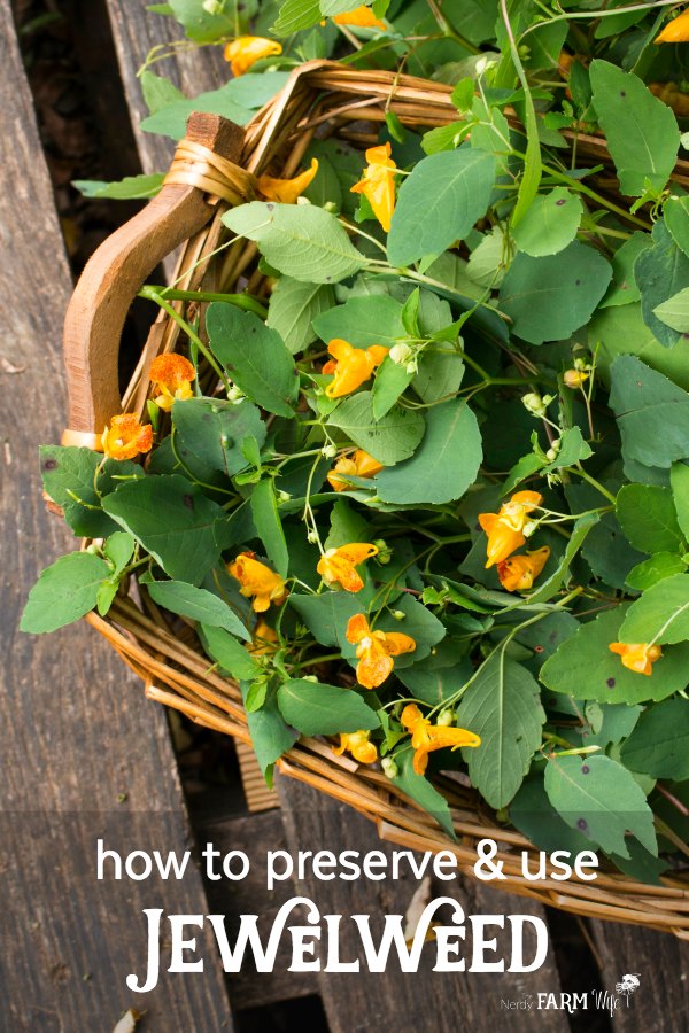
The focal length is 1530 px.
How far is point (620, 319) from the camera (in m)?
0.495
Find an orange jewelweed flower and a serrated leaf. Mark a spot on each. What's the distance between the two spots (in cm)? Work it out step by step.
Orange jewelweed flower: at (379, 184), depth: about 48.5 cm
Serrated leaf: at (501, 727), depth: about 51.3 cm
Offset across the image: about 18.0 cm
Depth offset = 51.3 - 48.5 = 2.8 cm
Distance = sqrt(offset across the image^2 + depth offset^2) = sqrt(18.0^2 + 2.8^2) = 18.2 cm
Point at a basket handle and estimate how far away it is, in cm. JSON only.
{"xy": [133, 271], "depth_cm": 50.7}
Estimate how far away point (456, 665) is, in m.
0.525
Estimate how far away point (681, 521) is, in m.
0.473
